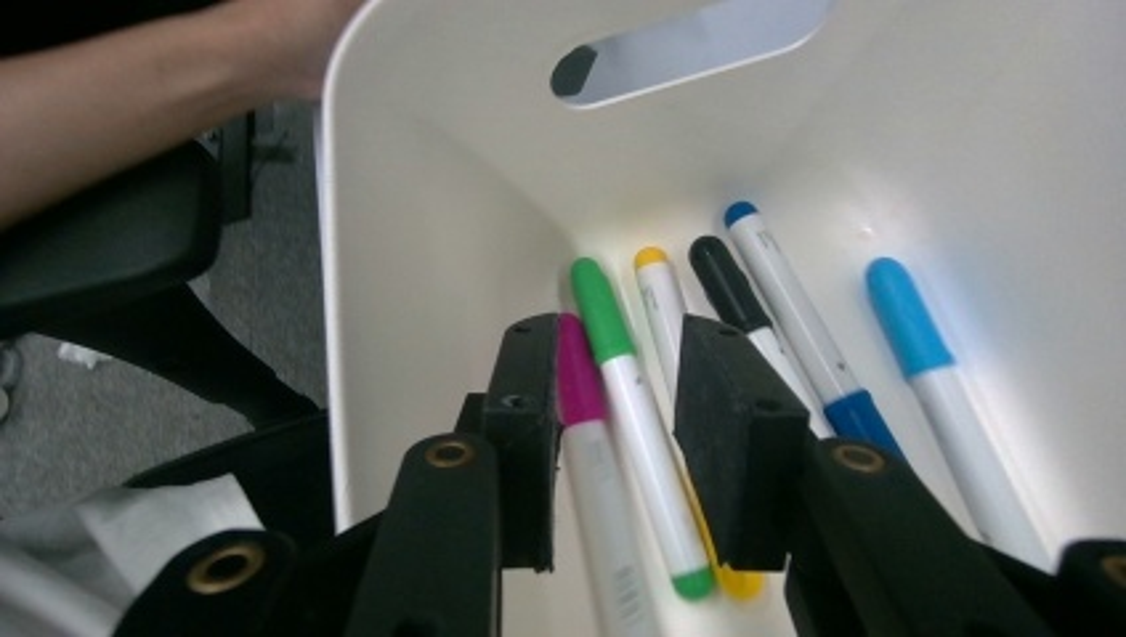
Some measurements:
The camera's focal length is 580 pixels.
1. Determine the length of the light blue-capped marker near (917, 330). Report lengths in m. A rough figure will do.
close to 0.05 meters
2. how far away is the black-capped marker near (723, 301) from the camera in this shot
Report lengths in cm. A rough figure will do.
Close to 23 centimeters.
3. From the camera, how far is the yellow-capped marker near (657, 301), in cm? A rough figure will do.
Its depth is about 24 centimeters.
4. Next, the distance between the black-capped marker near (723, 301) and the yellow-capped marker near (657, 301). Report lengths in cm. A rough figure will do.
About 3 centimeters.
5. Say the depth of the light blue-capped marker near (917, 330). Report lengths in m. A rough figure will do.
It's roughly 0.21 meters from the lens.
